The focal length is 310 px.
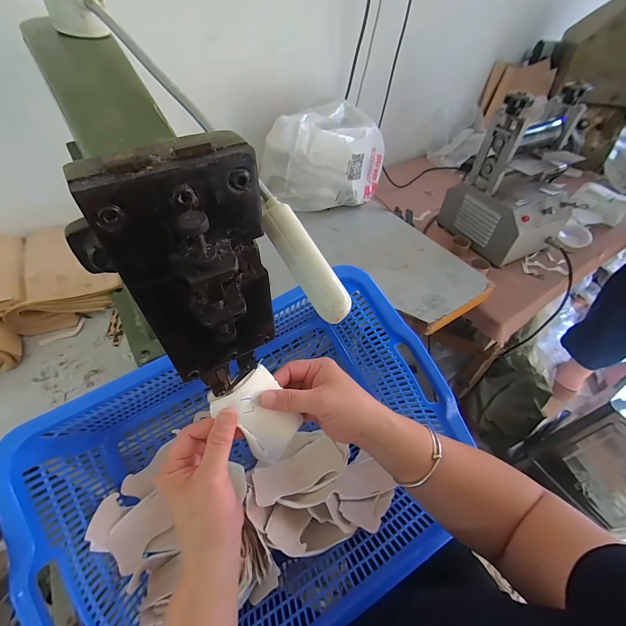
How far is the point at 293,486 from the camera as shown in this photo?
0.506 meters

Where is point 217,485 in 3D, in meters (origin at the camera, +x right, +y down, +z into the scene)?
(-0.077, 0.138, 0.252)

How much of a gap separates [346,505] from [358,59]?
0.884m

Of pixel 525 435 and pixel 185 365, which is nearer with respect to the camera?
pixel 185 365

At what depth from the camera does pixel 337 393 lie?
11.54 inches

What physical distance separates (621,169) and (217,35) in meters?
1.176

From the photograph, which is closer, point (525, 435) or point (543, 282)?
point (543, 282)

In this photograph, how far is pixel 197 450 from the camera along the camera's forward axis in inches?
10.81

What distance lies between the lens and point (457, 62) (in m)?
0.948

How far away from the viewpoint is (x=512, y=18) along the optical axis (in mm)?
912

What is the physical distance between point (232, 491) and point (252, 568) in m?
0.260

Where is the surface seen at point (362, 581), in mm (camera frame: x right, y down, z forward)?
(65, 349, 408)

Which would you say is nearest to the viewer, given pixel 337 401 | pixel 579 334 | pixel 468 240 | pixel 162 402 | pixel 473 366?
pixel 337 401

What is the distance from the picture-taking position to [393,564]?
408 mm

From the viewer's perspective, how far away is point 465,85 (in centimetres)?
98.6

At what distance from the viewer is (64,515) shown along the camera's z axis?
0.396 m

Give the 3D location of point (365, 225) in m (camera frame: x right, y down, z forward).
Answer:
(0.116, -0.193, 0.688)

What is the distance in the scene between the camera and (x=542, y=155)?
63.3 cm

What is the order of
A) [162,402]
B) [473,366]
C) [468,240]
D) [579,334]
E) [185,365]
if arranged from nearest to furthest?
[185,365], [162,402], [468,240], [473,366], [579,334]

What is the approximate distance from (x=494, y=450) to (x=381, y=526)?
72.1 cm

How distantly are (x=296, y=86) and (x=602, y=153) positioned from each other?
3.397 feet

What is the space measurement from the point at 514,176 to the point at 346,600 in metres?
0.793

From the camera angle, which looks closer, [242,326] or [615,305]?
[242,326]
